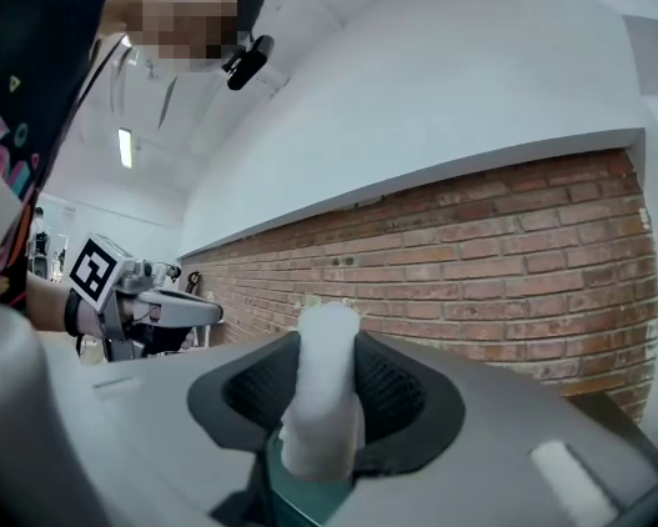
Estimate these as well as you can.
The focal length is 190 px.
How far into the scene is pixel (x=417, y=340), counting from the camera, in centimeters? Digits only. 53.8
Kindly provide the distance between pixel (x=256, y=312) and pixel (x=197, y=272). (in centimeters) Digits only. 159.1
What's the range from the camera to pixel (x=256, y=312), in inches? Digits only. 45.1
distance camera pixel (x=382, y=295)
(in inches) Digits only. 25.0
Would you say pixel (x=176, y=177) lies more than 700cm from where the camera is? no
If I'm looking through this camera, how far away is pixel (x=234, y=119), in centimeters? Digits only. 189.9
